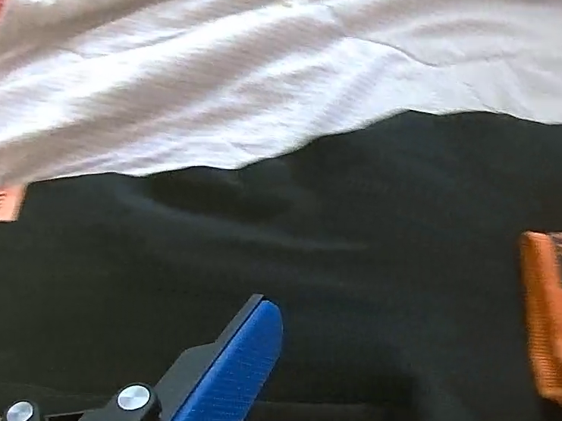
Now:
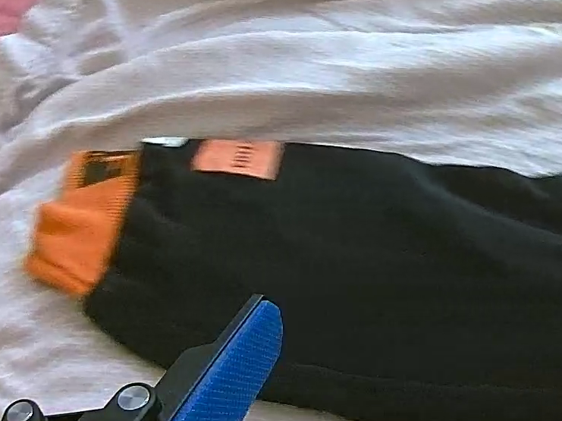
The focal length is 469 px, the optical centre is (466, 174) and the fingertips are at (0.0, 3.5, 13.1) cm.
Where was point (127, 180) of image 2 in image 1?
out of view
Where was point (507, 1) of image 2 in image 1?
out of view
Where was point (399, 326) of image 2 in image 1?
[94, 342]
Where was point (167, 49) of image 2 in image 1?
out of view
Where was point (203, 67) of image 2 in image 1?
out of view
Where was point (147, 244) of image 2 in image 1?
out of view
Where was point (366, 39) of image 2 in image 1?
[100, 63]
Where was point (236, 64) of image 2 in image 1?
out of view
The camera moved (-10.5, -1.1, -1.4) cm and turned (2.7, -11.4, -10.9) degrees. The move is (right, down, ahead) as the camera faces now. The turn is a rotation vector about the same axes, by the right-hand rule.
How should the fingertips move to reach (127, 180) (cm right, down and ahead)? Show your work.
Same point in image 1: out of view, so can't triangulate
Estimated depth ≈ 18.4 cm
Right of the camera ≈ -16.5 cm
Down from the camera ≈ 0.3 cm
From the fingertips = (right, down, depth) - fingertips = (-16.5, 0.3, 18.4) - (0.0, 3.5, 13.1) = (-16.5, -3.2, 5.3) cm
Between the fingers? no
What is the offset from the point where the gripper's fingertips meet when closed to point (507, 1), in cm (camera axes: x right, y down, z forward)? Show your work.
Same point in image 1: out of view, so can't triangulate
Estimated depth ≈ 33.5 cm
Right of the camera ≈ 3.0 cm
Down from the camera ≈ -13.1 cm
From the fingertips = (right, down, depth) - fingertips = (3.0, -13.1, 33.5) - (0.0, 3.5, 13.1) = (3.0, -16.6, 20.4) cm
Between the fingers? no
